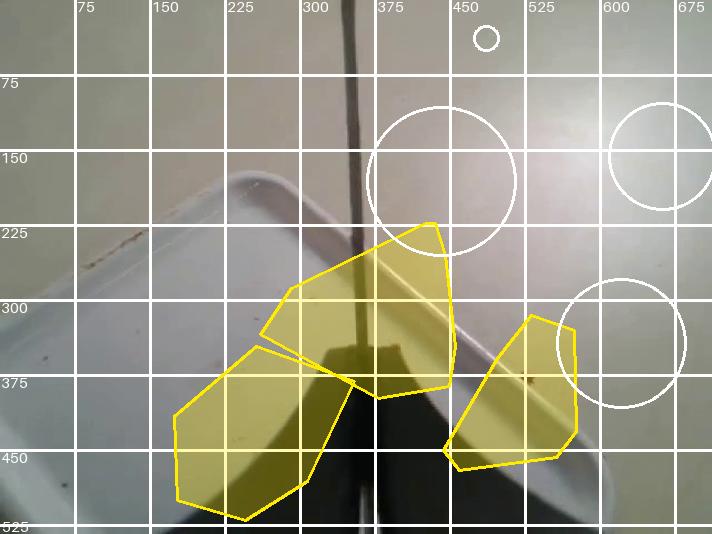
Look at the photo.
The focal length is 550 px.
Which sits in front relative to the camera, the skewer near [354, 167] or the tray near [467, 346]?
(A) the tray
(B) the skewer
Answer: A
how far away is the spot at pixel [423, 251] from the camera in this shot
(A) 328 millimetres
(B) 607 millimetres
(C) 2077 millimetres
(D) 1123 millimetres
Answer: A
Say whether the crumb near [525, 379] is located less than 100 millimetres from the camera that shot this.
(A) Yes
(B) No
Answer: B
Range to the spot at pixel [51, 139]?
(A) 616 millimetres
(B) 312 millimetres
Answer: B
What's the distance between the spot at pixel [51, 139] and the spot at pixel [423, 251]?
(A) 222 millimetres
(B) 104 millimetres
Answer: A
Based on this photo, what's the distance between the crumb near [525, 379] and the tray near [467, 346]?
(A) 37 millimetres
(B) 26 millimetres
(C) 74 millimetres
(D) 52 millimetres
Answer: A
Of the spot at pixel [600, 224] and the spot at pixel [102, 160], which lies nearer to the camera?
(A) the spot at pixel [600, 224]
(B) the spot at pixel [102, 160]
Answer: B
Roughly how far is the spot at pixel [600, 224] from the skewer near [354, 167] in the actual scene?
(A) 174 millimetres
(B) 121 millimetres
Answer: A
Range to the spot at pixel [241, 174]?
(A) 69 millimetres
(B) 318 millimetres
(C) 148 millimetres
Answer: B
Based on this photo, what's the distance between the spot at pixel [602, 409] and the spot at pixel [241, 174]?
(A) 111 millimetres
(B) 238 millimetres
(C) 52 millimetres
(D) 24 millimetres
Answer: B
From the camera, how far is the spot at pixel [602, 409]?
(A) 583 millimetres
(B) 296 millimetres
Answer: B
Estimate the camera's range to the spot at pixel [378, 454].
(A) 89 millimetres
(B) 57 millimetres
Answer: A
